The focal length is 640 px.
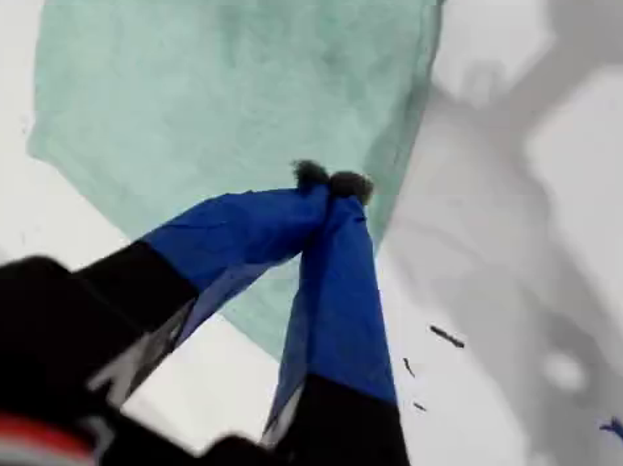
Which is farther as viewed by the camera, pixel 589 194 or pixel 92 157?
pixel 92 157

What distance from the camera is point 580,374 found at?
230mm

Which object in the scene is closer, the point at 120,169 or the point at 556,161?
the point at 556,161

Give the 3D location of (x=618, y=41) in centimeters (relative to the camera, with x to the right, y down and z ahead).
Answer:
(9.3, -5.8, 19.8)

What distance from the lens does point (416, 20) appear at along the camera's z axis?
23.5 centimetres

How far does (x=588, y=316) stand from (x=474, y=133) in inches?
2.96

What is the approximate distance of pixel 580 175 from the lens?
0.704ft

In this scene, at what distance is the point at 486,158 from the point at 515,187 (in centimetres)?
1.5

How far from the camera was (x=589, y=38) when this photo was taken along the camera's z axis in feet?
0.67

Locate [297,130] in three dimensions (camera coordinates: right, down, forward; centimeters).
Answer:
(-0.6, -4.5, 28.3)

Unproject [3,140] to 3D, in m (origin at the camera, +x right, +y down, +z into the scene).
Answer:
(-0.226, -0.068, 0.479)

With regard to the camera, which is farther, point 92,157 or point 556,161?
point 92,157

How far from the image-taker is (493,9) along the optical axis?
21.8cm

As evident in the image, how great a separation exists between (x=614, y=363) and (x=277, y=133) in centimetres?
16.4

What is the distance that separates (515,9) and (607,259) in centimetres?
8.8

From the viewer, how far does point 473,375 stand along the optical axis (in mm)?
252

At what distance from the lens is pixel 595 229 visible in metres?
0.22

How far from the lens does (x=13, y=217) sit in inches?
19.66

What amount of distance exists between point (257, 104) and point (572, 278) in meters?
0.15

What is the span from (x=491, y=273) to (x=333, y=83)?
0.10 m

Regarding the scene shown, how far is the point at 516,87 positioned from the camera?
0.22 metres
